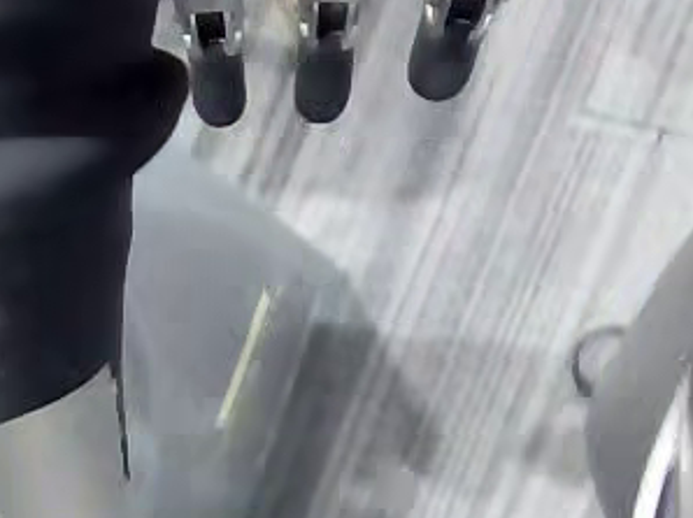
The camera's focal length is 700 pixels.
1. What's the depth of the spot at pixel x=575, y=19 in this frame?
About 631 mm.
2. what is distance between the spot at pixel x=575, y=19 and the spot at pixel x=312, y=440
About 423 mm.
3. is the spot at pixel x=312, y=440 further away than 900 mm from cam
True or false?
False.
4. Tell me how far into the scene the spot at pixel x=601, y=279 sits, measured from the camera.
About 583 mm.
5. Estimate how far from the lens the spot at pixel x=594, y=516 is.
About 551 mm.
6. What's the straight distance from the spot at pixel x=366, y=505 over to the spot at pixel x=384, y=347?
About 133 mm.
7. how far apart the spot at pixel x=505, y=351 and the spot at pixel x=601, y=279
About 91 mm.
